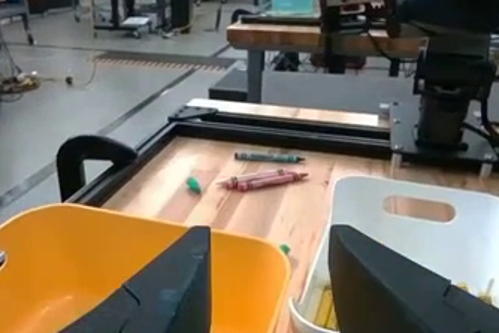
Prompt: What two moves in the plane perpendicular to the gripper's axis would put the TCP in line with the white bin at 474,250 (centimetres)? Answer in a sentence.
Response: The sideways and vertical offset from the gripper's axis to the white bin at 474,250 is 19 centimetres to the right and 14 centimetres down.

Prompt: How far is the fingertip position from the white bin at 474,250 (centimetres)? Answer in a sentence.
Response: Distance from the claw tips to the white bin at 474,250 is estimated at 34 centimetres.

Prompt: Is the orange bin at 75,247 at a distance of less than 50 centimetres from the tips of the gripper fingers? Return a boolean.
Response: True

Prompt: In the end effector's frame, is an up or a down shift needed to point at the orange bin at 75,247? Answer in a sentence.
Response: For pointing at the orange bin at 75,247, the required vertical shift in the gripper frame is down.

